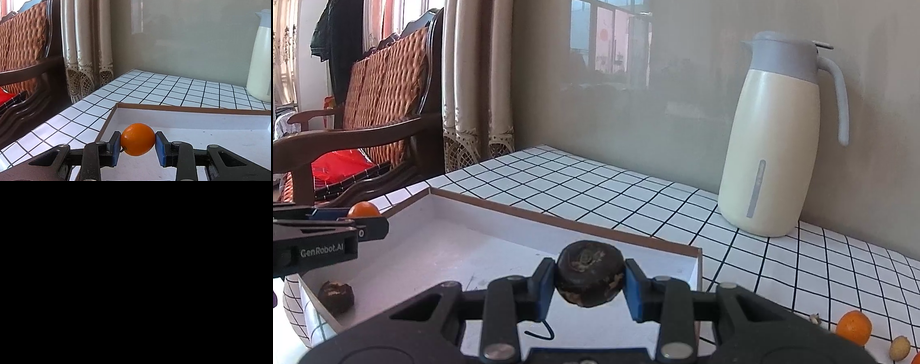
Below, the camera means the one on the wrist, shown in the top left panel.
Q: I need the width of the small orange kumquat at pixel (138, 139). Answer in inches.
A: Approximately 1.2 in.
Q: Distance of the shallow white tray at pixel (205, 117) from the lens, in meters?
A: About 0.286 m.
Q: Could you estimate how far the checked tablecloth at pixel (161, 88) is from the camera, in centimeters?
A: 49.0 cm, roughly.
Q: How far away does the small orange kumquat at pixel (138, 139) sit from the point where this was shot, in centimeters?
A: It's 13.8 cm away.
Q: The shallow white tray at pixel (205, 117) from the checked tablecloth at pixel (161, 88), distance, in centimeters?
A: Around 22.0 cm.
